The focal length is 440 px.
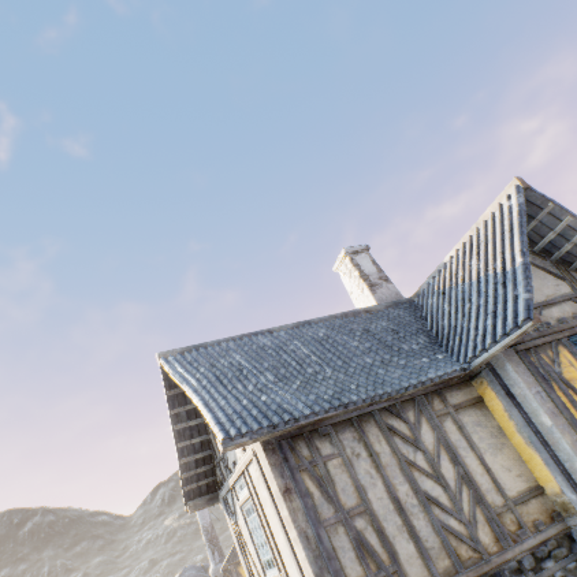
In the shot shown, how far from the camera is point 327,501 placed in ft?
21.4

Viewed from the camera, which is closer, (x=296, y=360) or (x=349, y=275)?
(x=296, y=360)

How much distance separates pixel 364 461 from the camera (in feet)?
23.4

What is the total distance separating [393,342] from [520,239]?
313 centimetres

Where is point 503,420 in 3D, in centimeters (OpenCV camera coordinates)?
(395, 253, 837)

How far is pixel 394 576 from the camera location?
20.1 ft

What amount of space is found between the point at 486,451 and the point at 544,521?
1362 millimetres

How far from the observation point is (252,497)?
24.8ft

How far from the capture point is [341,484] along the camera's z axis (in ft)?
22.2

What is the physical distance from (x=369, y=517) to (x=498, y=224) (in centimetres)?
656

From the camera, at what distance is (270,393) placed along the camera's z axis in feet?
25.1

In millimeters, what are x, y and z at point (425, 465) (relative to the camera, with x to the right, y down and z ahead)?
(2315, 3078, 7447)

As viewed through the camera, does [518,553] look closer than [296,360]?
Yes

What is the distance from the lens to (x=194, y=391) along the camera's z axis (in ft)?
25.4

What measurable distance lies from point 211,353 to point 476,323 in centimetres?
542

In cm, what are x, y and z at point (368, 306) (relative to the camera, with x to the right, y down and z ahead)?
(210, 62, 1223)

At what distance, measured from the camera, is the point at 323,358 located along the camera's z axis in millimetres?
9386

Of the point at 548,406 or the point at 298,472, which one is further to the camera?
the point at 548,406

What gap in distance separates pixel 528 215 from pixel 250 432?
304 inches

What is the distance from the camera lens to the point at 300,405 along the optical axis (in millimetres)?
7092

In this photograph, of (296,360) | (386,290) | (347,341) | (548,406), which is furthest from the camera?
(386,290)

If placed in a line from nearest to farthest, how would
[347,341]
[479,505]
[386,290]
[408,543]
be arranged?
[408,543]
[479,505]
[347,341]
[386,290]

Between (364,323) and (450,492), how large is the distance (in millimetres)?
4803
